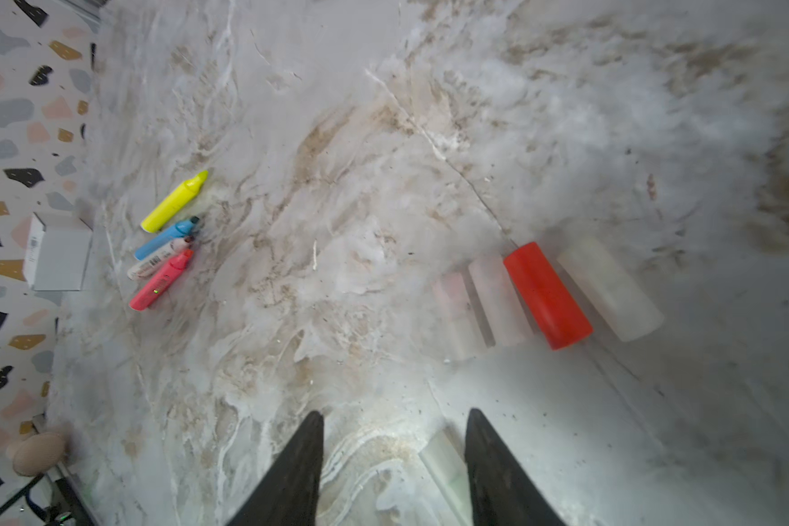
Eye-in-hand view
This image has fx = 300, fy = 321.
to reach the yellow pen seen at x=174, y=201 do the jaws go right? Answer yes or no. -> No.
Moving forward 40 centimeters along where it's aimed, does the hand stay short of the yellow pen seen at x=174, y=201? Answer yes or no. -> No.
The red cap seen at x=547, y=294 right of the gripper? Answer yes or no. -> Yes.
How much reach is still needed along the approach axis to get level with the red cap seen at x=547, y=294? -> 3.5 centimeters.
